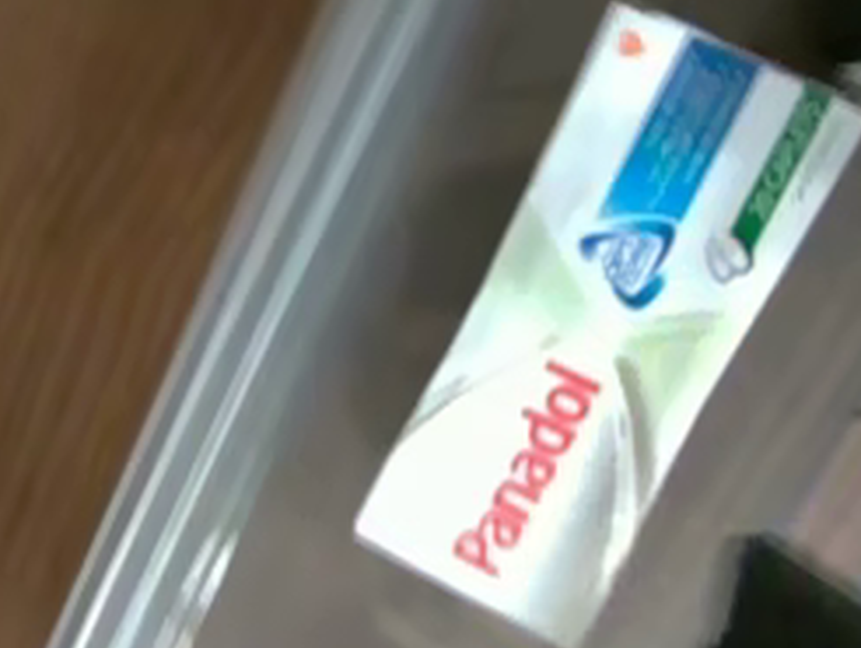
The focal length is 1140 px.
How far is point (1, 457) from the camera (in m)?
0.286
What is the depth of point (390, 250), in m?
0.258
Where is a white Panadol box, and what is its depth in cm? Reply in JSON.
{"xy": [698, 155], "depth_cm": 21.0}
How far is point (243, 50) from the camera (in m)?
0.261
